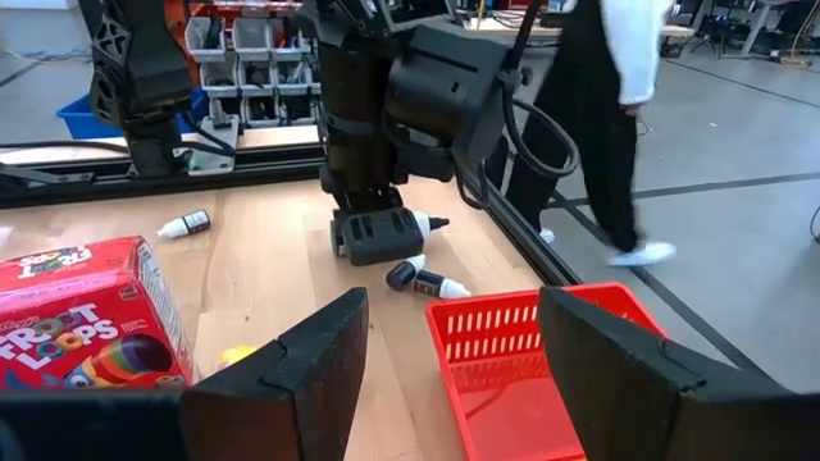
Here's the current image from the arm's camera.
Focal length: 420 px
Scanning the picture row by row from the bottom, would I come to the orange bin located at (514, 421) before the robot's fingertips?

yes

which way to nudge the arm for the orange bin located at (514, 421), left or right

right

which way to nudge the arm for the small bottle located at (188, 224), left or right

left

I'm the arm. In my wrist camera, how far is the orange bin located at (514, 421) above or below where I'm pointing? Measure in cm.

15.5 centimeters down

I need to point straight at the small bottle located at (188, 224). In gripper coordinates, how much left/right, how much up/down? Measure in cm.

23.3 centimeters left, 8.1 centimeters down

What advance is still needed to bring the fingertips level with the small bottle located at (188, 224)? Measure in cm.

29.2 centimeters

